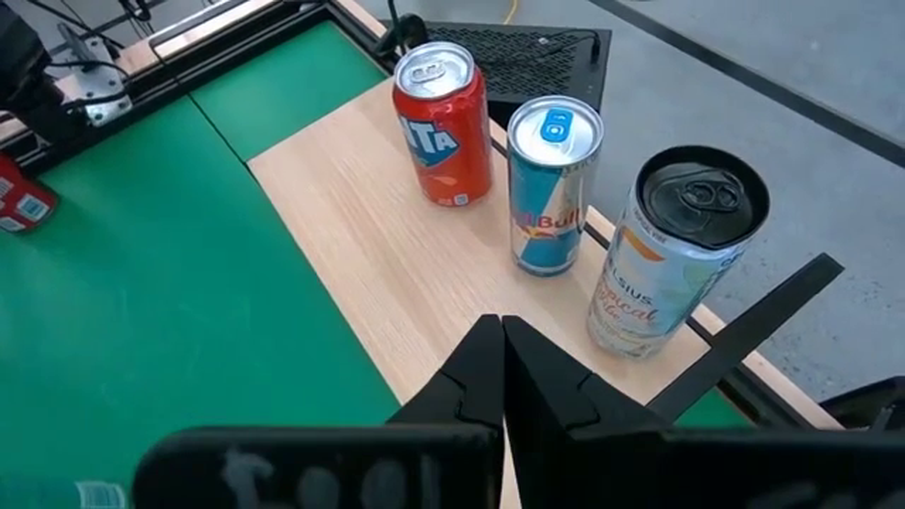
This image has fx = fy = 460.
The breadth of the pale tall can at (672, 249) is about 5.1cm.
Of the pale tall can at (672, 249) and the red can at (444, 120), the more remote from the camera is the red can.
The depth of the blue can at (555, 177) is 25.0cm.
